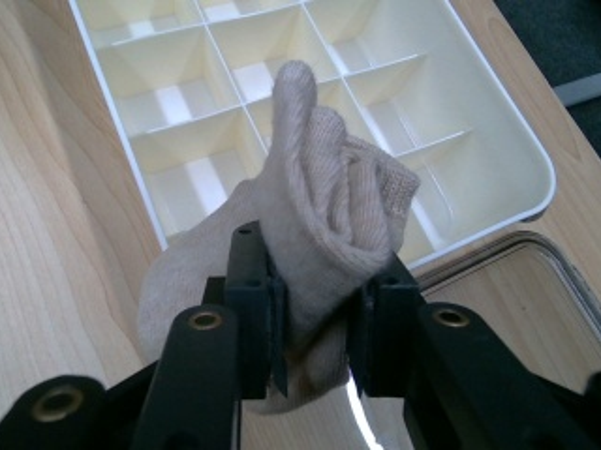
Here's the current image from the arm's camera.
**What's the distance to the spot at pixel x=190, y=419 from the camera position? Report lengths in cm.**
4.8cm

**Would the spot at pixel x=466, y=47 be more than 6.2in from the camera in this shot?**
Yes

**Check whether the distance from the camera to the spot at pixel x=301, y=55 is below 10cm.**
No

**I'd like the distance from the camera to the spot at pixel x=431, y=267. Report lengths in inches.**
10.7in

